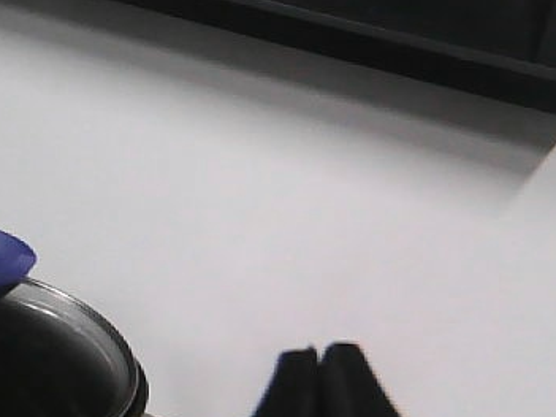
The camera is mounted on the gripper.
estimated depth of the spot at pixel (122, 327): 61.3 cm
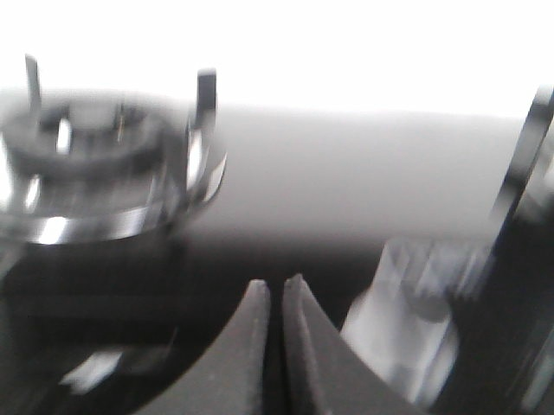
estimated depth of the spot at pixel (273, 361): 10.0 cm
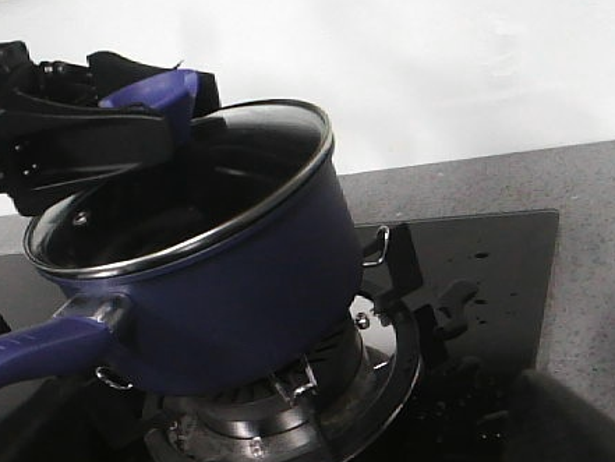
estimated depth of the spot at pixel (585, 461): 9.0 cm
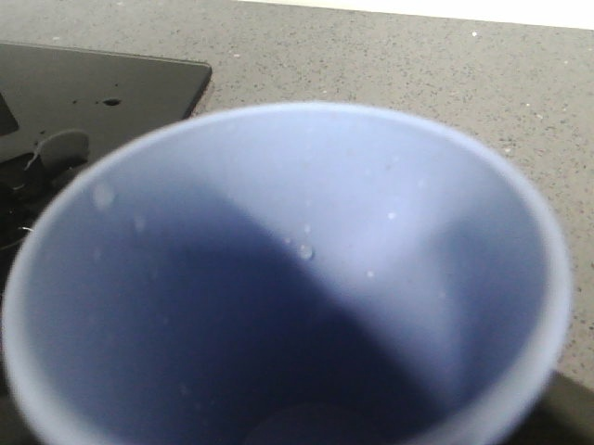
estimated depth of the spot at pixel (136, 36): 33.2 cm
